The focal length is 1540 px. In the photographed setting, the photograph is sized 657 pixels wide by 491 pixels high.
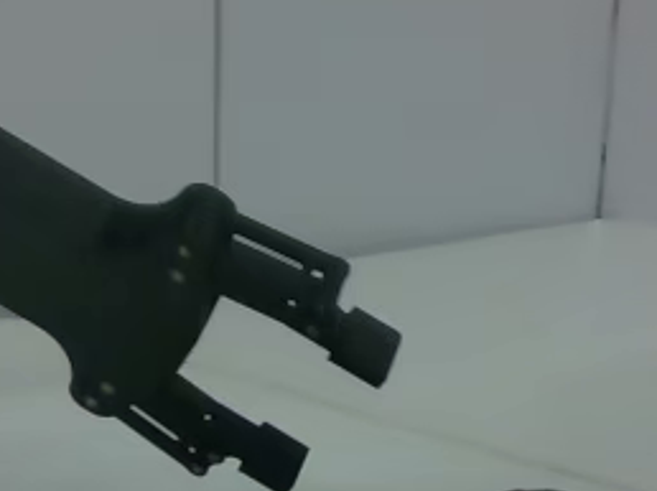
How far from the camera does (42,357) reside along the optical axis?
0.810 metres

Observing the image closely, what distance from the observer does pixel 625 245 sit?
47.75 inches

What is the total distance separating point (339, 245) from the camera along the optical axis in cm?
115.6

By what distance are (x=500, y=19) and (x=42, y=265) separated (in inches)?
32.29

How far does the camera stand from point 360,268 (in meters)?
1.097

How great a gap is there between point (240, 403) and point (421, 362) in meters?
0.125

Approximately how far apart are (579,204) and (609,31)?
0.140 metres

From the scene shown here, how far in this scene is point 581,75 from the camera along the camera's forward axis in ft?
4.231

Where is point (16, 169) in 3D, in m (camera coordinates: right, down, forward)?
(-0.091, -0.023, 0.450)

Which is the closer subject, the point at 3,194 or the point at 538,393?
the point at 3,194

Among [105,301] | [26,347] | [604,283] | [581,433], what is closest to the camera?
[105,301]

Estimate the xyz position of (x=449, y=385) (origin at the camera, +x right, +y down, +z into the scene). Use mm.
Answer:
(60, 69, 770)

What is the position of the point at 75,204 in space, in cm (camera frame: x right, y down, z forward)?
(-7.4, -1.2, 44.9)

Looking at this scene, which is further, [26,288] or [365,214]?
[365,214]

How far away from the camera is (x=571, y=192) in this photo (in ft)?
4.281

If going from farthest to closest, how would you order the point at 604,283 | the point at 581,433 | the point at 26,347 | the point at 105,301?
the point at 604,283, the point at 26,347, the point at 581,433, the point at 105,301

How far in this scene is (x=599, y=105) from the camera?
1309 mm

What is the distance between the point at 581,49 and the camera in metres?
1.284

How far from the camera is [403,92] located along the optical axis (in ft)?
3.844

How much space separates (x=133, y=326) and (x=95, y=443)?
221 millimetres

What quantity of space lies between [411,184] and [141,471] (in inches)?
23.89

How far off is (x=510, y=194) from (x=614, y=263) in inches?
5.94

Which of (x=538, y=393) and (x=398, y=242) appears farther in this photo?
(x=398, y=242)
